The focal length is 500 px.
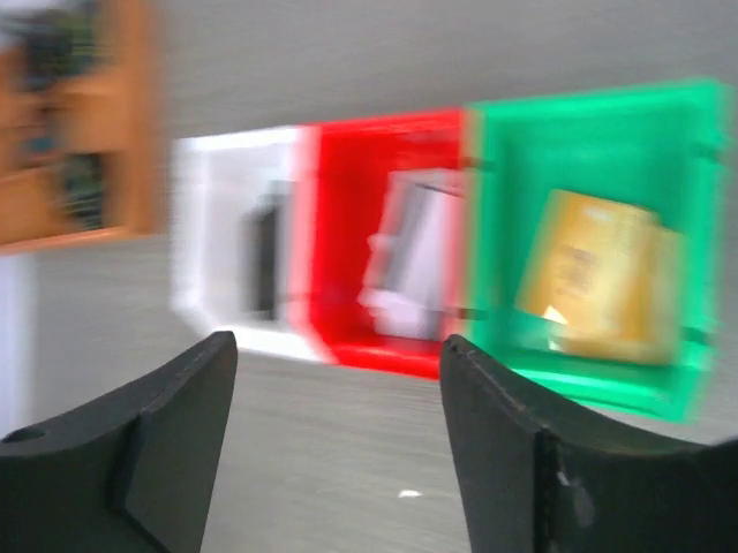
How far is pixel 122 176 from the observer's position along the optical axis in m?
0.509

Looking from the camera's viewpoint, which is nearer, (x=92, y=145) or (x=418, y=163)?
(x=418, y=163)

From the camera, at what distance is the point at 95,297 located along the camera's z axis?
22.87 inches

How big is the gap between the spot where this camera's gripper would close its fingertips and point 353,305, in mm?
251

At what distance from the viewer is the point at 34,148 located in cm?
53.8

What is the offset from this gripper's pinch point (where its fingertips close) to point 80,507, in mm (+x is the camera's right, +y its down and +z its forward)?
(-26, 9, -88)

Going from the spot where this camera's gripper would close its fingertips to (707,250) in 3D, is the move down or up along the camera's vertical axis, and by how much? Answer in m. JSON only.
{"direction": "up", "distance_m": 0.032}

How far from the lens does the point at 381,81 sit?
408 mm

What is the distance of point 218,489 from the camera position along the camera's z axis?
49.4 centimetres

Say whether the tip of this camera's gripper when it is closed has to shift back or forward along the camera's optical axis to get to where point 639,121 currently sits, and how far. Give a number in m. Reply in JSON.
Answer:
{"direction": "forward", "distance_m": 0.123}

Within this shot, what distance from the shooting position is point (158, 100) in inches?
20.77

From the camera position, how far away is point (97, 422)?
3.06 inches

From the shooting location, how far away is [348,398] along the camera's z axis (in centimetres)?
42.4

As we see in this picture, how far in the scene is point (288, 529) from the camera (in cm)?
45.5

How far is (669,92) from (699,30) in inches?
3.97

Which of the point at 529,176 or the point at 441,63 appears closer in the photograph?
the point at 529,176

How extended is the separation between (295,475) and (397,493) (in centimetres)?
10.1

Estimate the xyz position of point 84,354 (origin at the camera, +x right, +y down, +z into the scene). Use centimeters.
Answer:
(-34.9, 9.6, 59.2)

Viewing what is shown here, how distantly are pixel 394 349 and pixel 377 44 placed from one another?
248mm

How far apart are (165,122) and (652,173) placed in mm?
454

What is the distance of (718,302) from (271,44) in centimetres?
40.8

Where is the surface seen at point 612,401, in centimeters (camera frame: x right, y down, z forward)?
(14.4, 7.4, 29.9)

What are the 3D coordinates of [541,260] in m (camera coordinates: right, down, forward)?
(0.118, -0.011, 0.348)

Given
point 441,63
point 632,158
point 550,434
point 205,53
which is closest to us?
point 550,434

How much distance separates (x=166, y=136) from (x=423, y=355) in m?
0.369

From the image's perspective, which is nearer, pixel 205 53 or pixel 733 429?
pixel 733 429

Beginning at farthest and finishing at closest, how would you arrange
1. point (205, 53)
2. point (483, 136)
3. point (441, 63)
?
point (205, 53) → point (441, 63) → point (483, 136)
